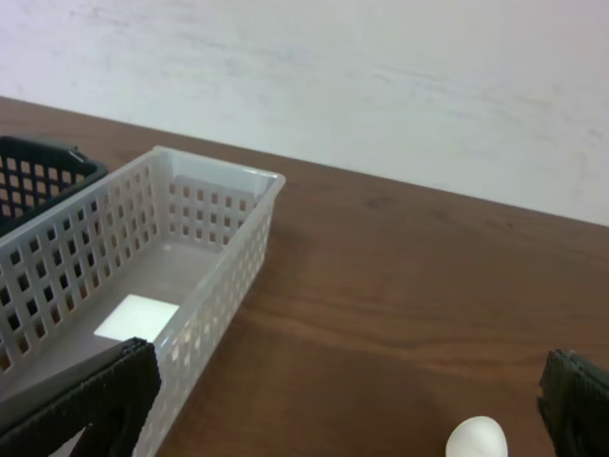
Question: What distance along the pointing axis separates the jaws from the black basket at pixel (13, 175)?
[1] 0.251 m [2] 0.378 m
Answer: 1

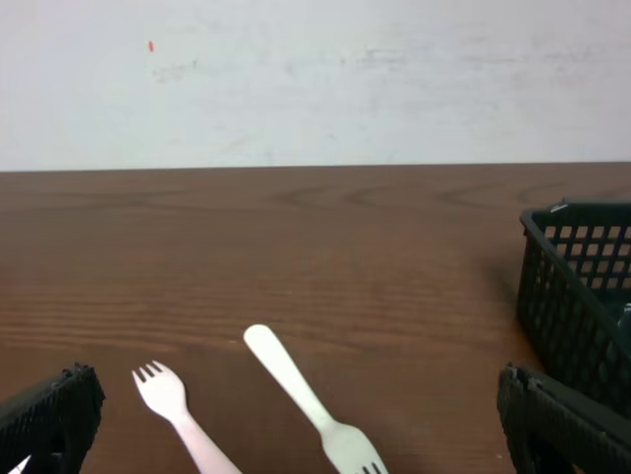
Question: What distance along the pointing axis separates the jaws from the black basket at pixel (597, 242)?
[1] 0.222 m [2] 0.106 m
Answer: 1

